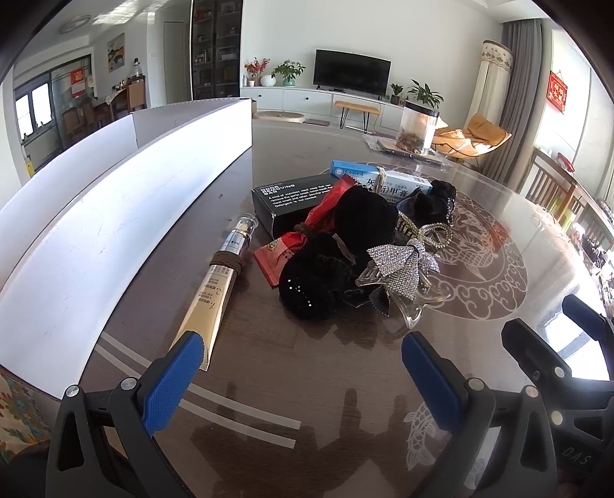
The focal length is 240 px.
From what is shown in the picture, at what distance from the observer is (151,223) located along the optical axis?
0.660 feet

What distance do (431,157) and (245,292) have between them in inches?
21.06

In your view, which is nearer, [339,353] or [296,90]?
[339,353]

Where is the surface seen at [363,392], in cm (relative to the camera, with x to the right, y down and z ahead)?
(4.3, 8.7, 14.1)

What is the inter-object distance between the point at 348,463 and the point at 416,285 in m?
0.127

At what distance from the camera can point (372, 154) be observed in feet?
1.415

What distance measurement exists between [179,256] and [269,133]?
1.327 ft

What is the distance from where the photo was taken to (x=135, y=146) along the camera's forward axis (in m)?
0.408

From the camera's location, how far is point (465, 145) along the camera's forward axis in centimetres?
137.2

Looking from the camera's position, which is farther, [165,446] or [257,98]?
[257,98]

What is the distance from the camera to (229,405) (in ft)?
0.424

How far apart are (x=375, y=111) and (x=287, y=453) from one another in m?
2.797

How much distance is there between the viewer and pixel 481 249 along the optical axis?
0.259 m

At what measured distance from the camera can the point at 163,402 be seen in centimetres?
6.5

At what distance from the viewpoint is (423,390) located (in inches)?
3.16

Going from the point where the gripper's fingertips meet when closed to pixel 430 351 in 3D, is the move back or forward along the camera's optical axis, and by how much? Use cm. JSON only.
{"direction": "back", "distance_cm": 4.5}

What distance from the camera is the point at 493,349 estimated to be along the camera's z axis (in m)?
0.160

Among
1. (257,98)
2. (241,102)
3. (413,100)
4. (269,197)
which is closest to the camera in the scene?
(269,197)

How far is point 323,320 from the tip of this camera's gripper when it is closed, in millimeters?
51

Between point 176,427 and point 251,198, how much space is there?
0.258m

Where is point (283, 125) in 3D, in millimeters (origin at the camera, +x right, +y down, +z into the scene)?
(-43, -363, 535)

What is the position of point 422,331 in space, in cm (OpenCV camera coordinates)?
(10.3, 5.6, 17.5)

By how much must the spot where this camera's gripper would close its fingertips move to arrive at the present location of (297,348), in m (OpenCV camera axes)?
(-0.002, 0.025, 0.031)

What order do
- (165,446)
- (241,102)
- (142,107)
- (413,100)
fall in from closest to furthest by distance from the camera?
(165,446) < (241,102) < (413,100) < (142,107)

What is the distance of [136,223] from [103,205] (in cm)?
4.8

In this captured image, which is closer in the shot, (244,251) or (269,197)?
(244,251)

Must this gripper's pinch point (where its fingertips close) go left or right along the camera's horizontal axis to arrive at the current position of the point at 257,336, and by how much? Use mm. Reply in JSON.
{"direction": "left", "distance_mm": 31}
